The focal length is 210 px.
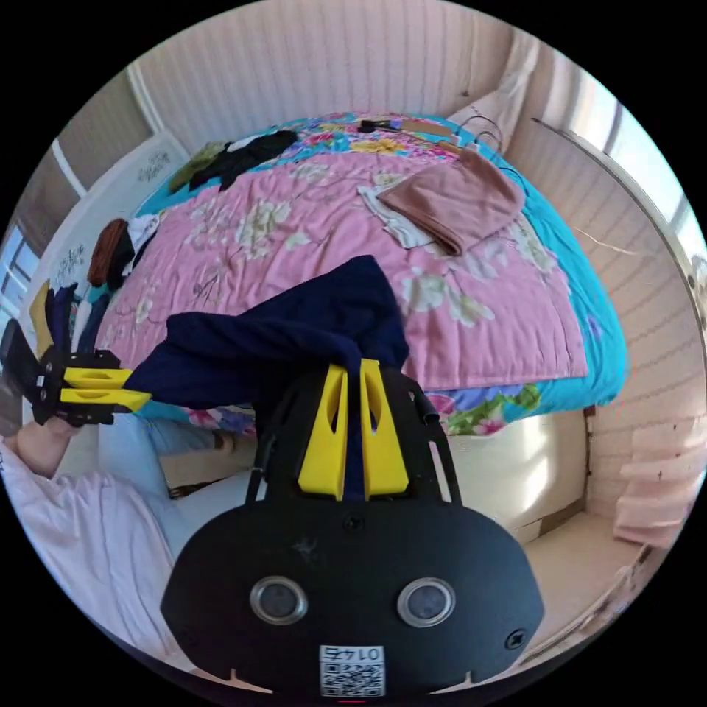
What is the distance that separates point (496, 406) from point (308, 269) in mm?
368

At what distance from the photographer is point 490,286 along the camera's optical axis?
0.29 meters

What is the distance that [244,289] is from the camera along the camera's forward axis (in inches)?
13.02

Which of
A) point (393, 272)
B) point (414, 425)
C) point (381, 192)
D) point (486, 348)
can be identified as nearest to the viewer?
point (414, 425)

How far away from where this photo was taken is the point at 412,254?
0.32 meters

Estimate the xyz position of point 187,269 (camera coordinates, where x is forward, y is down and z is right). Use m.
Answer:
(0.382, -0.222, -0.399)

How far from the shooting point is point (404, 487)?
0.188ft

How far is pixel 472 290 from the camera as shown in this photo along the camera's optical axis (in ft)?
0.94

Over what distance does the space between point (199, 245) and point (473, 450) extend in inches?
45.15

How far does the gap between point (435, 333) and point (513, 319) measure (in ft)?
0.47

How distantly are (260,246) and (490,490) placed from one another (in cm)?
112.1

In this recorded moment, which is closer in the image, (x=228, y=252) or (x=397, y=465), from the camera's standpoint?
(x=397, y=465)

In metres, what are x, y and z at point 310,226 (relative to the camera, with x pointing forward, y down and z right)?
(0.359, -0.267, -0.081)

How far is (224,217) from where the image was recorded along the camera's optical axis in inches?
16.82

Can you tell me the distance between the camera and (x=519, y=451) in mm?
665

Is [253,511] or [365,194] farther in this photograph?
[365,194]

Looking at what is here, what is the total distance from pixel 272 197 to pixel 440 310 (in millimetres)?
503

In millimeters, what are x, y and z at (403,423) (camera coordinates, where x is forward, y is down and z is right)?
(78, 25, 21)

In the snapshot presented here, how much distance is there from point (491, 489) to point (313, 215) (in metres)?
1.10

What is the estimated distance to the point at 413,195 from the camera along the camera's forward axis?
33.0cm

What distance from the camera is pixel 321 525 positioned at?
0.04 metres

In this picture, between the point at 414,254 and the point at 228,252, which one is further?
the point at 228,252

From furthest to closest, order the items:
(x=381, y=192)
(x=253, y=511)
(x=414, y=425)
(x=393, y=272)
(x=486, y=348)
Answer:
(x=381, y=192) → (x=393, y=272) → (x=486, y=348) → (x=414, y=425) → (x=253, y=511)
